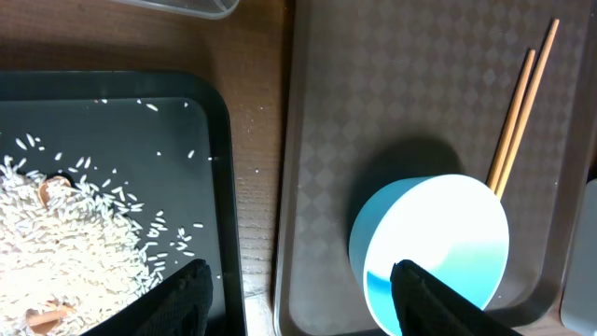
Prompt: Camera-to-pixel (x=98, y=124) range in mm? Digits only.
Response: 170

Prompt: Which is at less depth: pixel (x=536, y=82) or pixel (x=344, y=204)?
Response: pixel (x=344, y=204)

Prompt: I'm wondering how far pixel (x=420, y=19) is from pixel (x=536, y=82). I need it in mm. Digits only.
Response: 133

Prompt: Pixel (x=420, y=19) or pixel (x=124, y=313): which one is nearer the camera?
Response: pixel (x=124, y=313)

